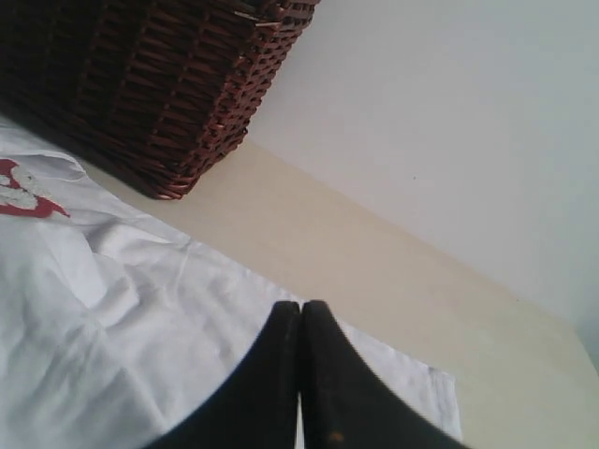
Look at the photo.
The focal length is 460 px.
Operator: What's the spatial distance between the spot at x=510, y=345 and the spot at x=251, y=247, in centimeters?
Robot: Roughly 34.7 cm in a straight line.
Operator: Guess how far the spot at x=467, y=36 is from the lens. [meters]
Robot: 0.558 m, roughly.
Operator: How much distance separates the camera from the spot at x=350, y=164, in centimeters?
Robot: It's about 66.7 cm away.
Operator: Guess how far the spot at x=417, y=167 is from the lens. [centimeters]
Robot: Maybe 64.6 cm.
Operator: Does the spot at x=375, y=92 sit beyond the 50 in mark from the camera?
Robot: No
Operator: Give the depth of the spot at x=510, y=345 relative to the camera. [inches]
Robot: 22.4 in or so.
